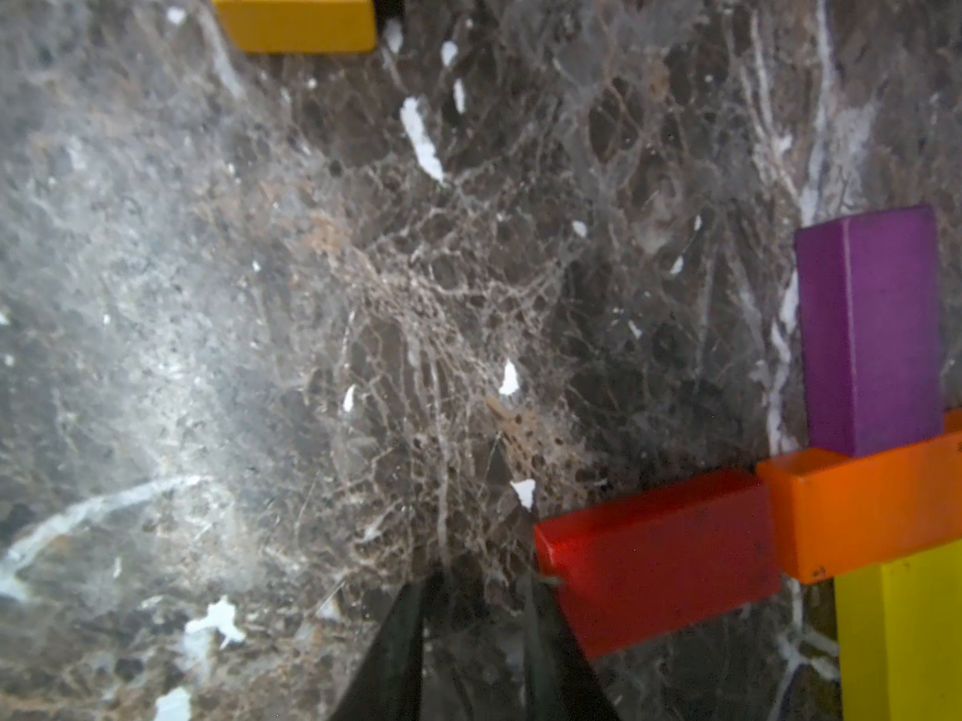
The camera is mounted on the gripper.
To grasp the long orange bar, the jaws have to slide right.
Seen from the wrist camera, the purple block at x=870, y=331 is offset from the fingertips by 4 in to the right.
Seen from the wrist camera, the yellow block at x=900, y=629 sits off the gripper axis vertically, at 1 in down.
The sideways and vertical offset from the gripper's axis to the short red block at x=654, y=563 is 2 in to the right and 0 in up.
From the hand camera's perspective, the purple block at x=870, y=331 is offset from the gripper centerline by 2 in up.
The scene depth at the yellow block at x=900, y=629 is 5 in.
